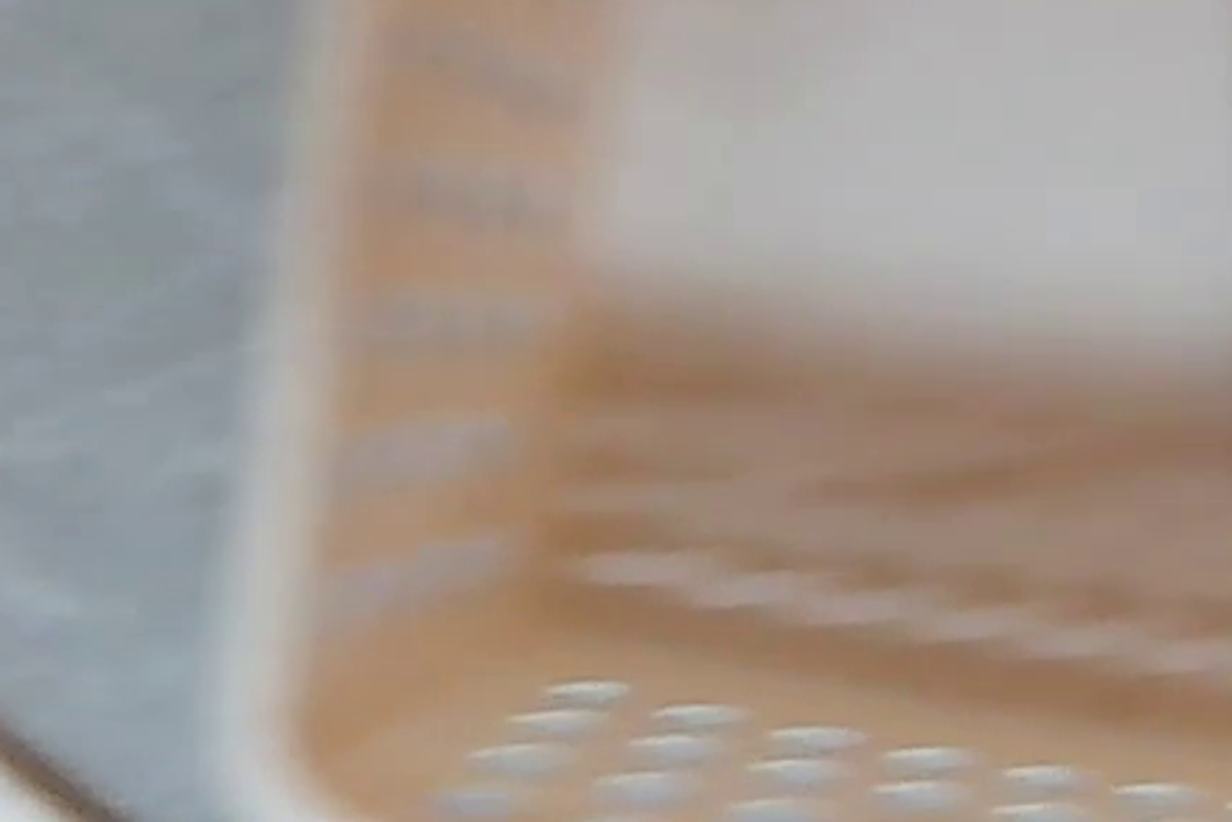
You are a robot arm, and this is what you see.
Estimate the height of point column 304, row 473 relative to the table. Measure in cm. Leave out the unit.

8.1

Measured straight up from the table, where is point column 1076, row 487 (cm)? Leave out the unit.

0.0

